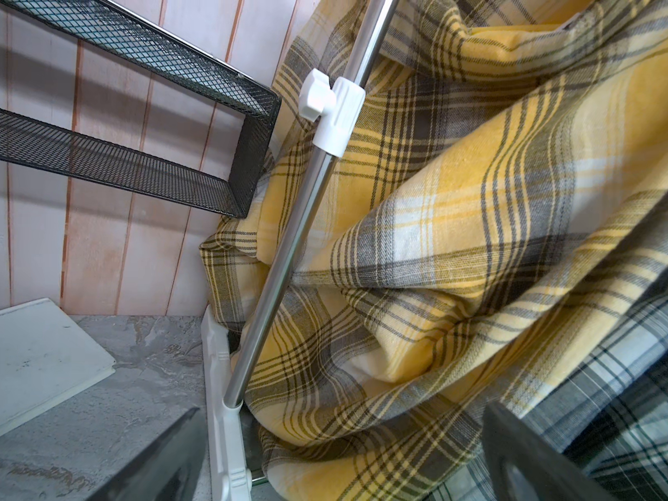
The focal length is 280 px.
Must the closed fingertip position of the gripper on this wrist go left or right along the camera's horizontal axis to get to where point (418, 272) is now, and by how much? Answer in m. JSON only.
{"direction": "right", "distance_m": 0.059}

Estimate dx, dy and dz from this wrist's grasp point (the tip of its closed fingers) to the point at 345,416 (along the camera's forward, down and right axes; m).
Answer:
(0.157, 0.088, 0.007)

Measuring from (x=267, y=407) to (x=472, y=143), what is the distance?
33.2 cm

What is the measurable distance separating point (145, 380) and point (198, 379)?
0.212 ft

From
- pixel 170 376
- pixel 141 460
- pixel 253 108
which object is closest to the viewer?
pixel 141 460

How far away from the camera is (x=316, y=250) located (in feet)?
0.901

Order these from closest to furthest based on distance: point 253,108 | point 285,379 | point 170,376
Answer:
point 253,108
point 285,379
point 170,376

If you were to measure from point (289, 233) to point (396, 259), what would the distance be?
0.344ft

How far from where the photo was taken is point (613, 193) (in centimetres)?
16.4

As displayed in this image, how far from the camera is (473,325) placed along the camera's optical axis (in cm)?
19.3

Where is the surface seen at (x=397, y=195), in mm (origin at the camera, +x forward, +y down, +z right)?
(213, -39, 48)

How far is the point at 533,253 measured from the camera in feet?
0.606

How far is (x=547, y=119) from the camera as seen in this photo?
17.7cm

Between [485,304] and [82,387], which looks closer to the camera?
[485,304]

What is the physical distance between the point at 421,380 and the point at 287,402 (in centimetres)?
17.9

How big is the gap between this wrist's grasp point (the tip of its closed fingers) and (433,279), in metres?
0.133

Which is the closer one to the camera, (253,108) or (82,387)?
(253,108)

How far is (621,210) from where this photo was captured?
0.152 m

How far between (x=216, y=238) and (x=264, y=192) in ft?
0.340

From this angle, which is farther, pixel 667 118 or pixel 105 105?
pixel 105 105

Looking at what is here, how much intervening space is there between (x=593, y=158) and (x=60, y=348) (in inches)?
22.27

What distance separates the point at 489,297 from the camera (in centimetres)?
19.7

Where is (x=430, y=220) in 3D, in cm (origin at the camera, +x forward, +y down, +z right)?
(20.3, -2.0, 7.1)

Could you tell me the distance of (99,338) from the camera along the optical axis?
413 mm

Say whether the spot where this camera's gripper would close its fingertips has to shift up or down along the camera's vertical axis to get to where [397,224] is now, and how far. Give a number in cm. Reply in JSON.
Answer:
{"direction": "up", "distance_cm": 7.1}

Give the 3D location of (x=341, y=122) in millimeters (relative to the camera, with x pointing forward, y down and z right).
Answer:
(220, -92, 6)

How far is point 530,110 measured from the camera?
0.594 feet
